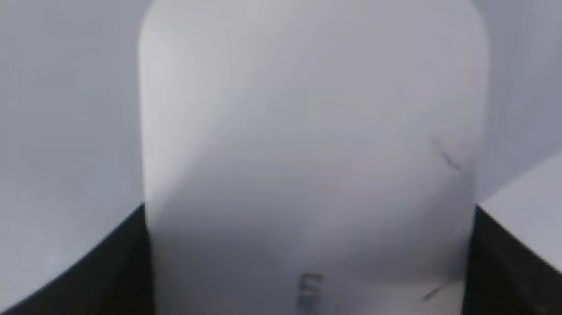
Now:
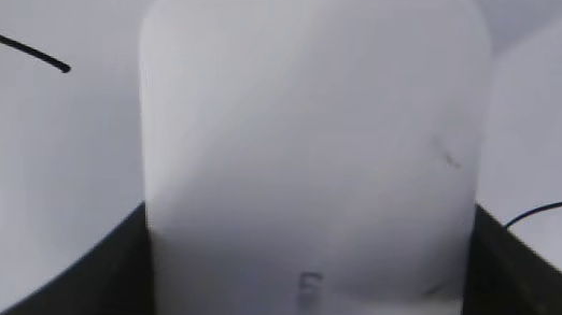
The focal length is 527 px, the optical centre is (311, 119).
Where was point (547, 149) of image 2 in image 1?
out of view
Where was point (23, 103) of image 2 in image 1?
out of view
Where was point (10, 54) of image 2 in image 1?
out of view
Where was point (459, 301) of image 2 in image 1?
moved
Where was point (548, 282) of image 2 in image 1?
on the gripper
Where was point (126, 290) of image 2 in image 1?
on the gripper
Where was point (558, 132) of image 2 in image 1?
out of view
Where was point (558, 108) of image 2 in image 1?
out of view
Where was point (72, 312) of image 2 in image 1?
on the gripper
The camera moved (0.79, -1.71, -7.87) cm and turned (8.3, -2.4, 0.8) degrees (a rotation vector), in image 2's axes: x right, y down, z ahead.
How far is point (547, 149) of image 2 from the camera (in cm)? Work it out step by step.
In image 1: out of view, so can't triangulate
Depth by eye ≈ 19.0 cm
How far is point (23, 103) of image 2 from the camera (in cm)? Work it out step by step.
In image 1: out of view, so can't triangulate
Depth by eye ≈ 17.9 cm
